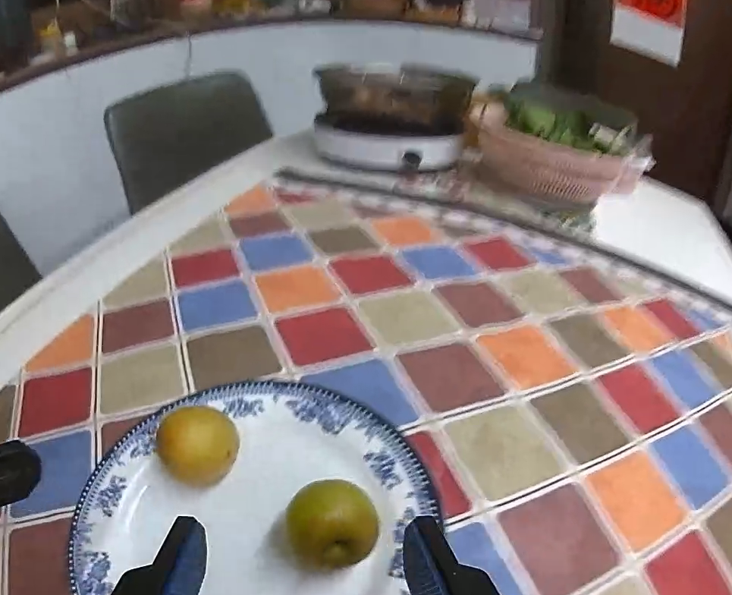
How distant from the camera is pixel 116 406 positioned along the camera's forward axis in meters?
0.309

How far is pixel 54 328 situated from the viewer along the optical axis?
38.5 cm

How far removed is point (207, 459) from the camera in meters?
0.238

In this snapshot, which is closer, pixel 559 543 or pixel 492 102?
pixel 559 543

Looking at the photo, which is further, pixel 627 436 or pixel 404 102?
pixel 404 102

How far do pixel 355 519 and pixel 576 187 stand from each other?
554 millimetres

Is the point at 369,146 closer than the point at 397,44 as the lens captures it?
Yes

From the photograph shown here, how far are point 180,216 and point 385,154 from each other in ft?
0.994

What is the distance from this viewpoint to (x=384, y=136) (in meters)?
0.665

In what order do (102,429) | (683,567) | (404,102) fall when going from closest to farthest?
(683,567) < (102,429) < (404,102)

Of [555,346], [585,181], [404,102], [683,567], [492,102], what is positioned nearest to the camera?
[683,567]

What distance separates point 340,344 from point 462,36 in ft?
5.433

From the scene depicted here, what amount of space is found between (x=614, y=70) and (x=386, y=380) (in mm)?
2152

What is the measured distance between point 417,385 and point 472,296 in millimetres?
139

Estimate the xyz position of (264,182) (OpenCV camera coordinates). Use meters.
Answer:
(-0.144, -0.174, 0.669)

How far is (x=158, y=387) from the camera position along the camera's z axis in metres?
0.327

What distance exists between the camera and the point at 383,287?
0.447 metres

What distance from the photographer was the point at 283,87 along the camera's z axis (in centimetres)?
165.8

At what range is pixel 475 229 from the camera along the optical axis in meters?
0.565

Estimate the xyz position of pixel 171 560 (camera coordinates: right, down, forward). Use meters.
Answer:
(-0.041, 0.055, 0.082)

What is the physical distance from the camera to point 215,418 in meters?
0.251

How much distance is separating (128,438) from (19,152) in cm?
88.9

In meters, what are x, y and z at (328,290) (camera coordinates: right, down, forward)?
(-0.034, -0.007, 0.437)
